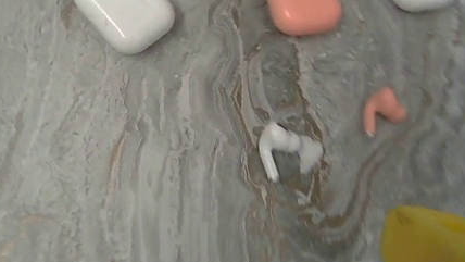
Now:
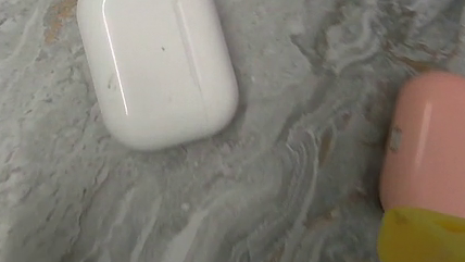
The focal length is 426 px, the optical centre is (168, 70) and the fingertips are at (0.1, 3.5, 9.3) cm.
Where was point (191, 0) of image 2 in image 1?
out of view
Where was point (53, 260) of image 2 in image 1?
[120, 129]
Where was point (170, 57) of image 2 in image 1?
out of view
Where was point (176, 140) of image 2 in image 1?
[153, 39]
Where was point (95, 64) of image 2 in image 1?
[94, 18]
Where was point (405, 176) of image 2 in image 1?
[281, 9]
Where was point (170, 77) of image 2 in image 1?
[133, 7]
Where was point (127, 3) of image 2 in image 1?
out of view
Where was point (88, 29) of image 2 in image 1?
[83, 4]
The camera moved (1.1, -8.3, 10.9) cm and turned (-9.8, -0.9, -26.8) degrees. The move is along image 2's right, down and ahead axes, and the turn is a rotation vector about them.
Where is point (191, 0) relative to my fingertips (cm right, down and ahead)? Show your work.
In image 1: out of view, so can't triangulate
Estimated depth: about 13.4 cm
Right of the camera = (x - centre x) * depth / focal length = (191 - 168) * 13.4 / 426 = 0.7 cm
Down from the camera = (y - centre y) * depth / focal length = (0 - 70) * 13.4 / 426 = -2.2 cm
From the fingertips = (right, down, depth) - fingertips = (0.7, -2.2, 13.4) - (0.1, 3.5, 9.3) = (0.6, -5.7, 4.1) cm
Is that point where the fingertips would close? no
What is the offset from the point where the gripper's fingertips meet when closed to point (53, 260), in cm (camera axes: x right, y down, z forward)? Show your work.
In image 1: (120, 129)
Lens distortion: small
With the camera's turn undone = (120, 129) rotated by (9.8, 0.9, 26.8) degrees = (122, 32)
Disparity in y = 32 - 260 = -228 px
Pixels from centre = 32 - 70 = -38 px
Depth = (focal length * move down - pixels from centre * move ahead) / disparity = (426 * (-8.3) - (-38) * 10.9) / (-228) = (-3535.8 - (-414.2)) / (-228) = -3121.6 / (-228) = 13.7 cm
Right of the camera = (x - centre x) * depth / focal length = (53 - 168) * 13.7 / 426 = -3.7 cm
Down from the camera = (y - centre y) * depth / focal length = (260 - 70) * 13.7 / 426 = 6.1 cm
From the fingertips = (right, down, depth) - fingertips = (-3.7, 6.1, 13.7) - (0.1, 3.5, 9.3) = (-3.8, 2.6, 4.4) cm
Is that point where the fingertips would close? no
